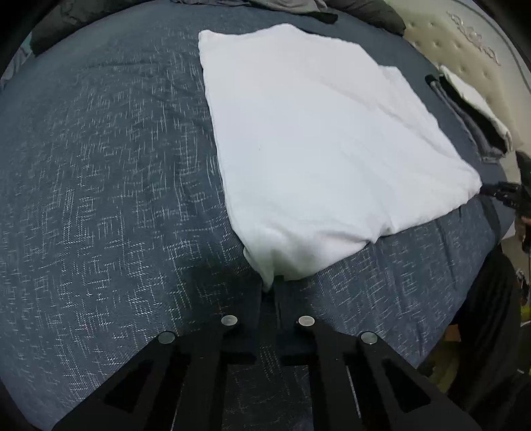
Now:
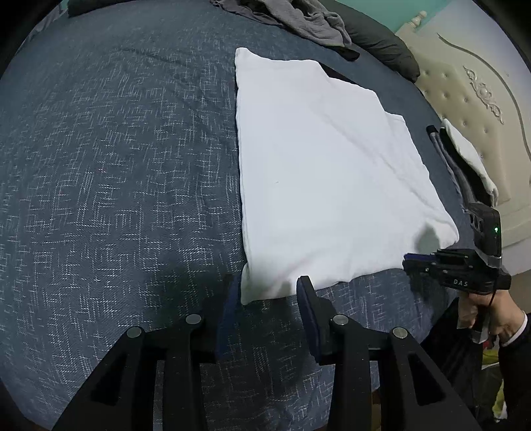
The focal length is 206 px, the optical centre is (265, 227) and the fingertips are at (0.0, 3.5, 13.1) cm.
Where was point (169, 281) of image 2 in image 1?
[156, 283]
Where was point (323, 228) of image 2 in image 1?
[328, 191]
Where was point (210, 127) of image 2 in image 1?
[183, 113]
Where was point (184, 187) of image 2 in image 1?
[160, 179]
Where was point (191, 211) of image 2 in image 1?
[171, 203]
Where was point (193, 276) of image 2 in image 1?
[181, 274]
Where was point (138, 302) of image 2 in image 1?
[129, 310]
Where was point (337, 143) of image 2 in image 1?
[329, 98]
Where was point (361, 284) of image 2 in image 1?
[384, 252]
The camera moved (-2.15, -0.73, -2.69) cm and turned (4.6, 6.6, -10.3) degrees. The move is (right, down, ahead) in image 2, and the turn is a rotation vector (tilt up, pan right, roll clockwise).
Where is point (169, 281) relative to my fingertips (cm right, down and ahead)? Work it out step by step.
In image 1: (156, 283)
Lens distortion: too large to triangulate
Depth by eye ≈ 13.4 cm
Right of the camera ≈ -6.9 cm
Down from the camera ≈ 3.9 cm
From the fingertips = (right, down, depth) - fingertips = (-6.9, 3.9, 13.4) - (0.0, 3.5, 13.1) = (-6.9, 0.4, 0.3) cm
Between the fingers? no
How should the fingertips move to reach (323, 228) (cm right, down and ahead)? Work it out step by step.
In image 1: (328, 191)
Lens distortion: small
Corrected for the turn = (328, 191) rotated by (-4.6, -6.6, 10.3) degrees = (306, 218)
Parallax in x = 306 - 323 = -17 px
Pixels from centre = 306 - 265 = 41 px
Depth = (focal length · move right - pixels from centre · move ahead) / parallax = (206 · (-2.15) - 41 · (-2.69)) / (-17) = (-442.9 - (-110.29)) / (-17) = -332.61 / (-17) = 19.6 cm
Right of the camera ≈ 5.7 cm
Down from the camera ≈ 0.2 cm
From the fingertips = (right, down, depth) - fingertips = (5.7, 0.2, 19.6) - (0.0, 3.5, 13.1) = (5.7, -3.3, 6.5) cm
Between the fingers? no
